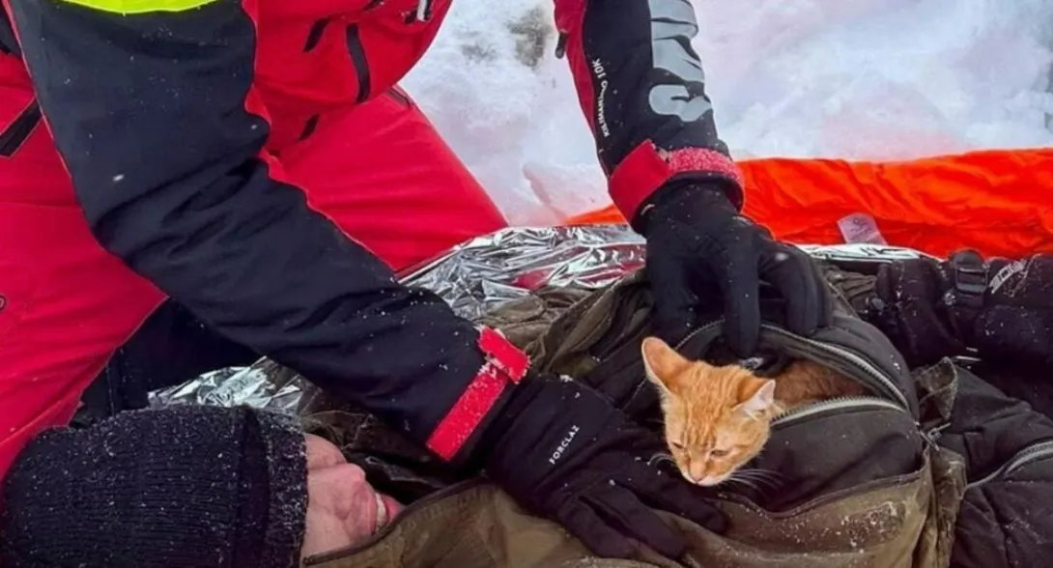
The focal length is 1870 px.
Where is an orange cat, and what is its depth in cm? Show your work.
Pixel: (727, 407)
Endpoints: (665, 415), (865, 387)
Size in the image = √((865 − 665)² + (415 − 387)²) = 202 px
Physical size ≈ 18.2 cm
Distance = focal length × physical size / size in the image = 1870 × 18.2 / 202 = 168.5 cm
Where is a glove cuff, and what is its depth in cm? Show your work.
Pixel: (687, 194)
Endpoints: (633, 217), (739, 189)
Size in the image = √((739 − 633)² + (217 − 189)²) = 110 px
Physical size ≈ 11.6 cm
Distance = focal length × physical size / size in the image = 1870 × 11.6 / 110 = 197.2 cm
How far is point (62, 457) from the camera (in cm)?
163.3
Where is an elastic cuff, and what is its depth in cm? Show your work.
Pixel: (668, 170)
Endpoints: (609, 182), (736, 165)
Size in the image = √((736 − 609)² + (182 − 165)²) = 128 px
Physical size ≈ 13.7 cm
Distance = focal length × physical size / size in the image = 1870 × 13.7 / 128 = 200.1 cm
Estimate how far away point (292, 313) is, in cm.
167.7
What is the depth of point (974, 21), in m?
2.70
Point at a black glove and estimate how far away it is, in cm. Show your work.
Pixel: (589, 468)
Endpoints: (501, 410), (723, 530)
Size in the image = √((723 − 501)² + (530 − 410)²) = 252 px
Physical size ≈ 22.7 cm
Distance = focal length × physical size / size in the image = 1870 × 22.7 / 252 = 168.4 cm
